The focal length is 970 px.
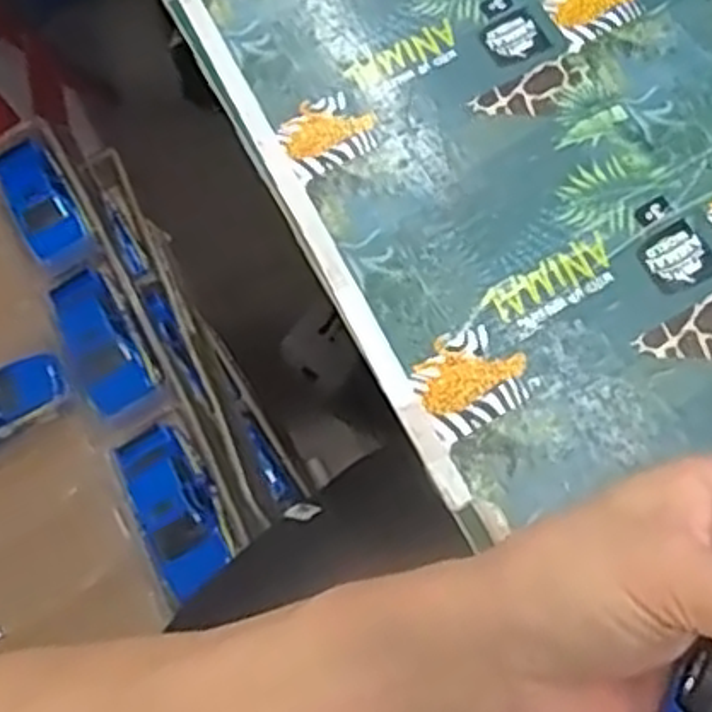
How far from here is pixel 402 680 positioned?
1.022ft

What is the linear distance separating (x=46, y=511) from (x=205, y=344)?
0.579 feet

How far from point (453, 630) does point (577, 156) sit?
0.727 feet

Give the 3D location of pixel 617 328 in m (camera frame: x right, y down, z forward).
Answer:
(0.107, -0.011, 0.390)

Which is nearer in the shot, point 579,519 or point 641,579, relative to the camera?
point 641,579

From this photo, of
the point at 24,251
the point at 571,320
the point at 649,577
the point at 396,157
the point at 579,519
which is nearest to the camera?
the point at 649,577

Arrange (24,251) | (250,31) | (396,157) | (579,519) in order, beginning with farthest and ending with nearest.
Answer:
(24,251), (250,31), (396,157), (579,519)

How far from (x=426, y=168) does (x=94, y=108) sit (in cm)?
112.8

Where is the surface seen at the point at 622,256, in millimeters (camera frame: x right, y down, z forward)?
(114, -42, 402)

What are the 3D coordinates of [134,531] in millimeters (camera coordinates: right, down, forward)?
(-158, 125, 770)

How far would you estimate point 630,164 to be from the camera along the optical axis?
416 millimetres

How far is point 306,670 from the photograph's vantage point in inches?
12.68

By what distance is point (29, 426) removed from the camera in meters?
0.826

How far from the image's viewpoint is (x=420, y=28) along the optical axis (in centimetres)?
46.8

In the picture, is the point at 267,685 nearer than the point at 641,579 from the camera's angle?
No

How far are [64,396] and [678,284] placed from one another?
1.857 ft

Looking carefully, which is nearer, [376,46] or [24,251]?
[376,46]

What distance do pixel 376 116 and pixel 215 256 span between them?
939mm

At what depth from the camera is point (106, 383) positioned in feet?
2.674

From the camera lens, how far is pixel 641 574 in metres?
0.270

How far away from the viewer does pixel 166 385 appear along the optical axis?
2.565 ft

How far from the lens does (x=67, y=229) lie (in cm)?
87.8

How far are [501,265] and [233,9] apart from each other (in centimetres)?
20.6
